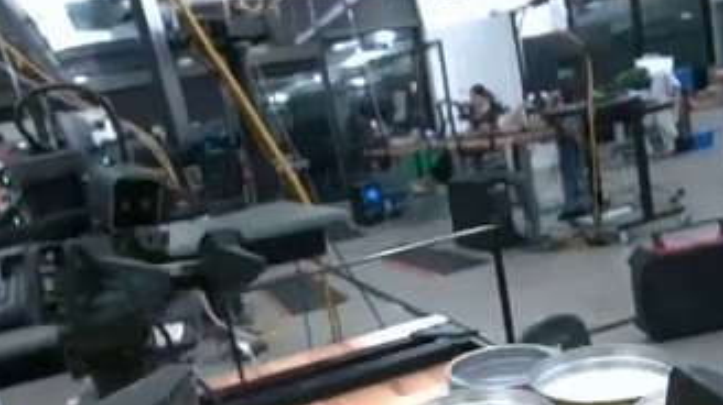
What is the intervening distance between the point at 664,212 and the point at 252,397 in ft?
11.927

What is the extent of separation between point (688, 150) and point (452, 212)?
1.709 metres

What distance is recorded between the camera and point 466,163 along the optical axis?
444.2cm

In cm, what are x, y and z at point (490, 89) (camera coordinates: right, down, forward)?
(83.7, -72.5, 467.5)

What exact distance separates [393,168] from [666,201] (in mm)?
1656

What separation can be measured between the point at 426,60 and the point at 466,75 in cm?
28.0

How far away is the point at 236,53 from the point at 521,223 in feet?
10.119

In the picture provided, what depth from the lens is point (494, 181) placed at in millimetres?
3994

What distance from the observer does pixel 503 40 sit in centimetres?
465.3

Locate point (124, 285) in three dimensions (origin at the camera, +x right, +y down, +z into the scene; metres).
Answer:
(-0.159, 0.056, 0.479)

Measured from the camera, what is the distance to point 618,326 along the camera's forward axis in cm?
274.4

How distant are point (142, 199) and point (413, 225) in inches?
155.34

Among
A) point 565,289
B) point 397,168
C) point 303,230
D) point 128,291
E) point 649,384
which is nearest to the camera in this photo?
point 649,384

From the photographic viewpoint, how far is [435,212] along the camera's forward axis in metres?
4.590

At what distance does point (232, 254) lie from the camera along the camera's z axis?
1.812ft

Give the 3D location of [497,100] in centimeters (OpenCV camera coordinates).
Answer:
(87.7, -65.2, 465.4)

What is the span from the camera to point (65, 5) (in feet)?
13.788

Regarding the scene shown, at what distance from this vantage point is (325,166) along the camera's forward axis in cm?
466.2

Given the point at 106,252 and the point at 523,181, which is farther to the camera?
the point at 523,181

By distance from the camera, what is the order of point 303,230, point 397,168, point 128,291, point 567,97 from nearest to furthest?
point 128,291 → point 303,230 → point 567,97 → point 397,168

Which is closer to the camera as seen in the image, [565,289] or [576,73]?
[565,289]

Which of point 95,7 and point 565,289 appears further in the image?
point 95,7

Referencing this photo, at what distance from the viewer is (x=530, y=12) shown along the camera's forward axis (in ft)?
15.288
